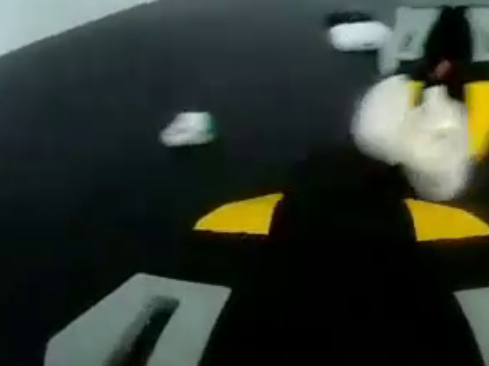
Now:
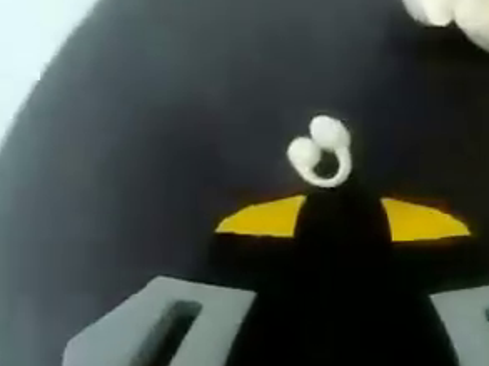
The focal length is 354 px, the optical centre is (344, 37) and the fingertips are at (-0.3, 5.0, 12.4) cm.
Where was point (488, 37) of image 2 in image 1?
[428, 185]
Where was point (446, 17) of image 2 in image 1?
[393, 158]
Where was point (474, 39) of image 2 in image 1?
[415, 184]
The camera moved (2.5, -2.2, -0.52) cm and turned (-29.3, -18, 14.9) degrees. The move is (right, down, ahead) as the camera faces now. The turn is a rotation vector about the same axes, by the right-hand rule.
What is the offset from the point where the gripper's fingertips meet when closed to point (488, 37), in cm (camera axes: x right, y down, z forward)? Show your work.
In image 1: (428, 185)
Lens distortion: large, but it has little effect on this depth
Corrected for the turn = (428, 185) rotated by (29.3, 18, -14.9) degrees = (566, -41)
Disparity in x = 566 - 488 = 78 px
Pixels from centre = 566 - 344 = 222 px
Depth = (focal length * move right - pixels from centre * move ahead) / disparity = (354 * 2.5 - 222 * (-0.52)) / 78 = (885 - (-115.44)) / 78 = 1000.44 / 78 = 12.8 cm
Right of the camera ~ 5.5 cm
Down from the camera ~ 0.0 cm
Offset = (right, down, depth) - fingertips = (5.5, 0.0, 12.8) - (-0.3, 5.0, 12.4) = (5.8, -5.0, 0.4) cm
Between the fingers? no
